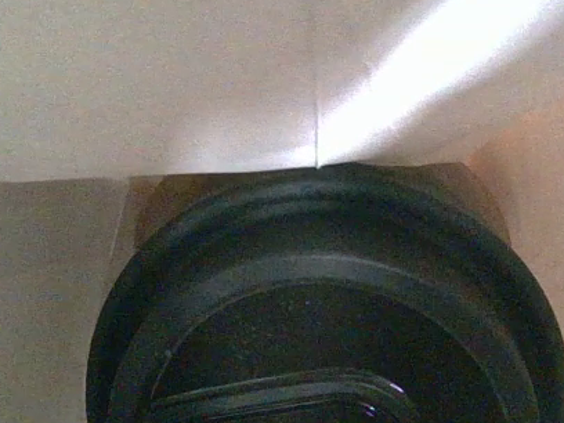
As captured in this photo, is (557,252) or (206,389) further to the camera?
(557,252)

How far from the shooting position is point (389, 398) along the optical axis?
3.24 inches

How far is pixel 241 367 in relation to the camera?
86 mm

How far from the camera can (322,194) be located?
3.54 inches

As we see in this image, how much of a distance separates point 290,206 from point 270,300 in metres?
0.017

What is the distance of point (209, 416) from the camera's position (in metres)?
0.085

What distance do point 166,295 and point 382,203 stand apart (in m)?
0.038

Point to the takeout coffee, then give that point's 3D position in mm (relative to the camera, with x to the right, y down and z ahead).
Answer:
(325, 335), at (7, 20, 84)

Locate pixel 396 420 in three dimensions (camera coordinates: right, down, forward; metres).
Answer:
(0.018, 0.033, 0.083)

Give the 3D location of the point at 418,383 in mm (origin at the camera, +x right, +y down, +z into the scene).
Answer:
(22, 27, 83)

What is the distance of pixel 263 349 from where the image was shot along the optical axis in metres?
0.085

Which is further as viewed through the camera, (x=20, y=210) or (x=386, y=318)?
(x=20, y=210)

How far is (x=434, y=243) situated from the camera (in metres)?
0.090

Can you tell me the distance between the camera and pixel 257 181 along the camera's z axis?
0.296ft

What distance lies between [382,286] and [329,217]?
16 millimetres

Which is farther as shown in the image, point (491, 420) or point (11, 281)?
point (11, 281)

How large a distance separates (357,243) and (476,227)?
2.2 cm

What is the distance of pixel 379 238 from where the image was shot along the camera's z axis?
8.5 cm
